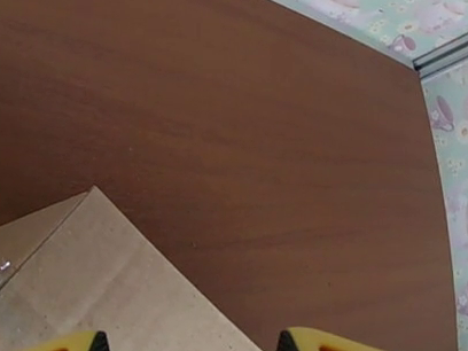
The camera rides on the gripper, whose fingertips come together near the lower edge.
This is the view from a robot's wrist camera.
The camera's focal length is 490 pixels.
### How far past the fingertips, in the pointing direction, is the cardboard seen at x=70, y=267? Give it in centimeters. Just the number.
4.2

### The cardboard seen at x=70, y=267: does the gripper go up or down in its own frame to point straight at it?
down

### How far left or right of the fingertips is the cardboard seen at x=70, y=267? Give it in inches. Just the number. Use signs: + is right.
-1.6

